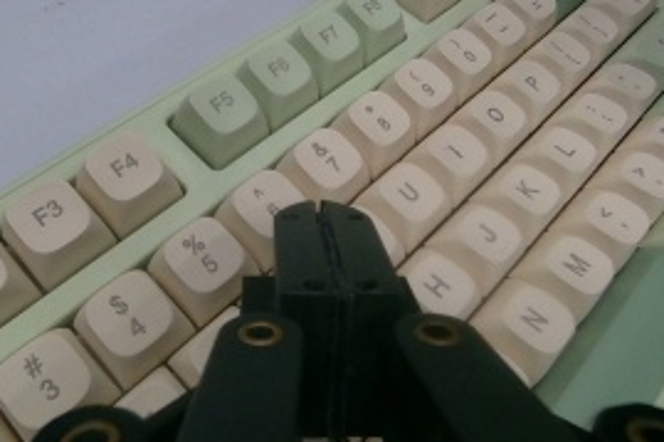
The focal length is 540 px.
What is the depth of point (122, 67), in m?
0.19
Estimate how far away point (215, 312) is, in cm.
11.0
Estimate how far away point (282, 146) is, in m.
0.13
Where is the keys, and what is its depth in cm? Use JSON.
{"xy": [430, 280], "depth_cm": 11.6}
